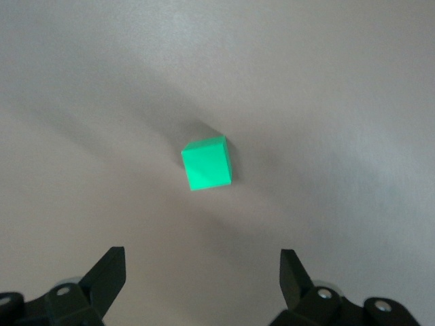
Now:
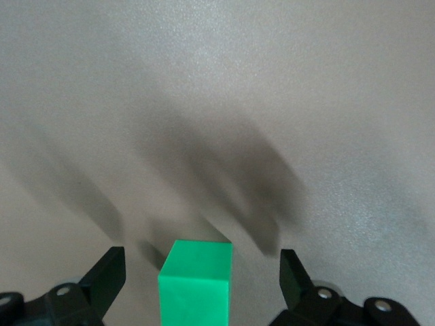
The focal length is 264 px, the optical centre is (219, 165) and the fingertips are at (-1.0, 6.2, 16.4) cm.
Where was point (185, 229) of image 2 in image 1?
[193, 135]
